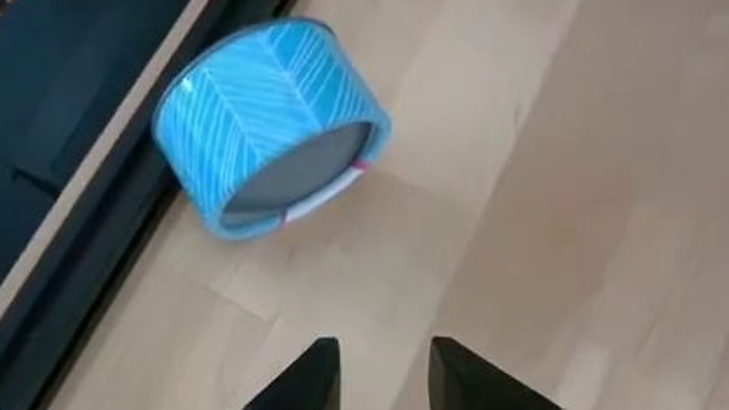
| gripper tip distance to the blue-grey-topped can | 0.07 meters |
